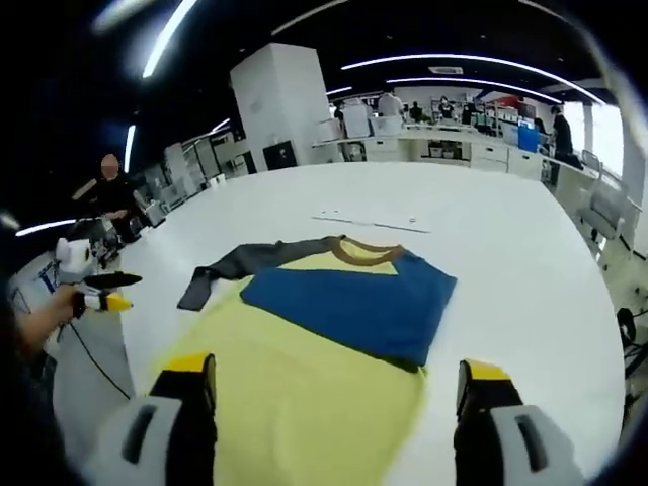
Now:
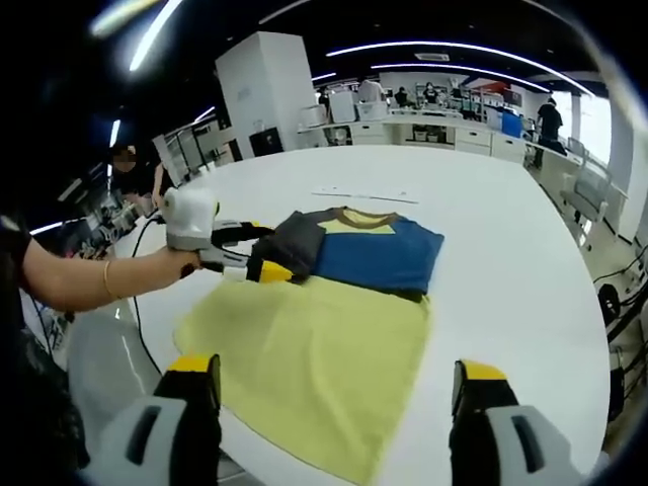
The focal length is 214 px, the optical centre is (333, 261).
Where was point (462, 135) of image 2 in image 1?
[478, 150]
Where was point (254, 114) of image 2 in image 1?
[268, 127]
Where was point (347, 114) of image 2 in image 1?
[361, 129]
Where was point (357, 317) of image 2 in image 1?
[335, 386]
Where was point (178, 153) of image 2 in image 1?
[195, 162]
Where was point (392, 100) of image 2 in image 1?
[407, 115]
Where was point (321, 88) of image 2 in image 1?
[337, 102]
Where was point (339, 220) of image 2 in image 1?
[334, 253]
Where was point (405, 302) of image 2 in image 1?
[397, 372]
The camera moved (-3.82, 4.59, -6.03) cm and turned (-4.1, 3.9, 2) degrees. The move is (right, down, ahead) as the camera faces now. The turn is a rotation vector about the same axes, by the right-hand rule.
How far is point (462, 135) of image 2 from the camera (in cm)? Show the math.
Same point in image 1: (478, 150)
Lens distortion: too large to triangulate
Estimated depth ≈ 153.5 cm
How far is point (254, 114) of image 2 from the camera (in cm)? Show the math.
Same point in image 1: (268, 127)
Lens distortion: too large to triangulate
Estimated depth ≈ 230.5 cm
